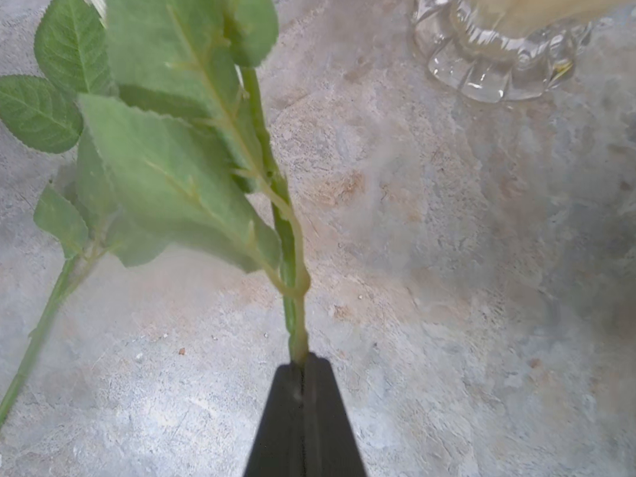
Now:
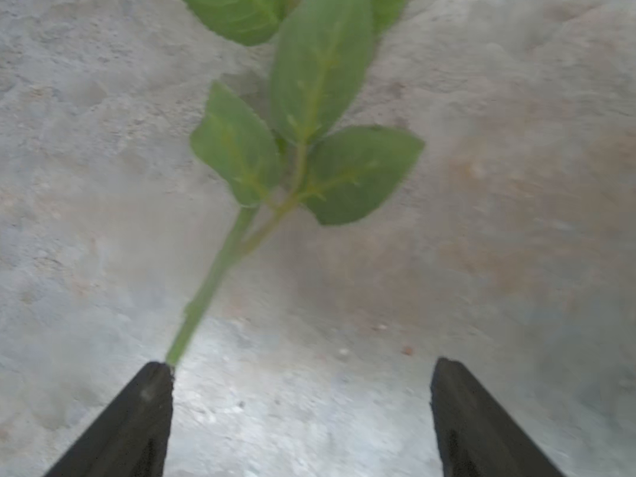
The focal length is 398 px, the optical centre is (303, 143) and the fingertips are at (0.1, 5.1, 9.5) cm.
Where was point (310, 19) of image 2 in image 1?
[91, 133]
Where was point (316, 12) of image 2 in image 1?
[94, 128]
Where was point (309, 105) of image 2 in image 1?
[101, 187]
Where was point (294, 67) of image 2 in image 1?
[88, 163]
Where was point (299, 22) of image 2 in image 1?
[86, 135]
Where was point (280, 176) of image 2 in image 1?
[88, 236]
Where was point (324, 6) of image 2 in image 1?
[96, 125]
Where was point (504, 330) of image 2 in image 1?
[246, 331]
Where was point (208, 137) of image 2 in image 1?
[42, 214]
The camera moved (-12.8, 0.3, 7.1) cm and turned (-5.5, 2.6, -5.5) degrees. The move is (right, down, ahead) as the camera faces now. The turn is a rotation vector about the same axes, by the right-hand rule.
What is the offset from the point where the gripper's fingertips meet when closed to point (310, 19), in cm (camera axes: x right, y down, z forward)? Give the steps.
Same point in image 1: (91, 133)
Lens distortion: small
Corrected for the turn = (91, 133) rotated by (5.5, -2.6, 5.5) degrees = (69, 72)
Parallax in x = 69 - 310 = -241 px
Pixels from centre = 69 - 303 = -234 px
Depth = (focal length * move right - pixels from centre * move ahead) / parallax = (398 * (-12.8) - (-234) * 7.1) / (-241) = (-5094.4 - (-1661.4)) / (-241) = -3433 / (-241) = 14.2 cm
Right of the camera: about 0.2 cm
Down from the camera: about -4.1 cm
Offset = (right, down, depth) - fingertips = (0.2, -4.1, 14.2) - (0.1, 5.1, 9.5) = (0.1, -9.2, 4.7) cm
Between the fingers? no
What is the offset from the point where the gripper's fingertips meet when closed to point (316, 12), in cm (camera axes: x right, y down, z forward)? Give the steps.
Same point in image 1: (94, 128)
Lens distortion: small
Corrected for the turn = (94, 128) rotated by (5.5, -2.6, 5.5) degrees = (72, 67)
Parallax in x = 72 - 316 = -244 px
Pixels from centre = 72 - 303 = -231 px
Depth = (focal length * move right - pixels from centre * move ahead) / parallax = (398 * (-12.8) - (-231) * 7.1) / (-244) = (-5094.4 - (-1640.1)) / (-244) = -3454.3 / (-244) = 14.2 cm
Right of the camera: about 0.5 cm
Down from the camera: about -4.3 cm
Offset = (right, down, depth) - fingertips = (0.5, -4.3, 14.2) - (0.1, 5.1, 9.5) = (0.4, -9.4, 4.7) cm
Between the fingers? no
